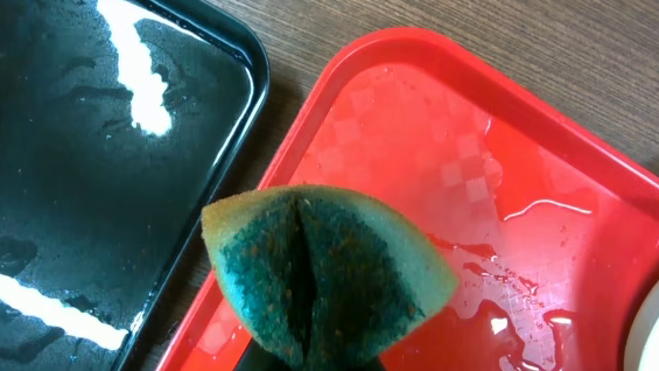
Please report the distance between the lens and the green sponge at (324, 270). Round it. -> Close to 7 cm.
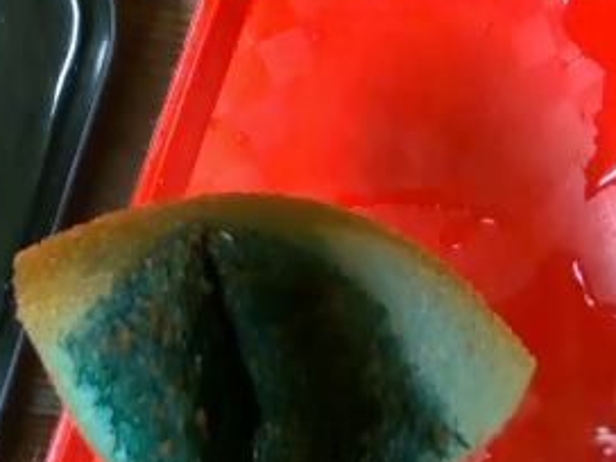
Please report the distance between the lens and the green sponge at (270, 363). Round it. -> Close to 7 cm.
